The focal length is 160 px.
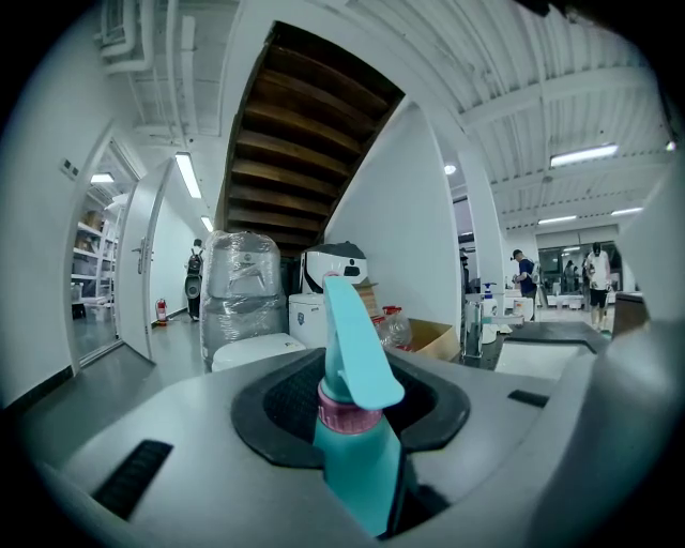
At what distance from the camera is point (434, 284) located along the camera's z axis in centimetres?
103.6

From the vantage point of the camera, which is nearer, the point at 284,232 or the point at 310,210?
the point at 310,210

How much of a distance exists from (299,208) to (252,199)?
1.730 feet

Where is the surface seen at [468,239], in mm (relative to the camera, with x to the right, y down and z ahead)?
(5057, -1377, 5667)

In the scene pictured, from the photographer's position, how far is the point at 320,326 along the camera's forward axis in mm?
802

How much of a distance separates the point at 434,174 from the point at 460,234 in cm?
646.9

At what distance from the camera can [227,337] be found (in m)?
0.793

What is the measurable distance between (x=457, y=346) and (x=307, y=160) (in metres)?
1.925

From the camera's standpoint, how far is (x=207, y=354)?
72.6 cm

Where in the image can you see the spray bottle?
(360, 472)

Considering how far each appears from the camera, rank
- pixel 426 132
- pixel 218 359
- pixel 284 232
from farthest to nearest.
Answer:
pixel 284 232 → pixel 426 132 → pixel 218 359

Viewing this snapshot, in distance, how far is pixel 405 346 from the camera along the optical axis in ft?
3.365

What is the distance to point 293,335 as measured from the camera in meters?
0.940

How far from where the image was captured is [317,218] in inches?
82.27

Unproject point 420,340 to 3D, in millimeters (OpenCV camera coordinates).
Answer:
(535, 494, 1051)

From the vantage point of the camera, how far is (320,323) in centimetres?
79.9

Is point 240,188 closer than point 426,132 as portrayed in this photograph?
No

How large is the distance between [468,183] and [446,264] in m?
1.330
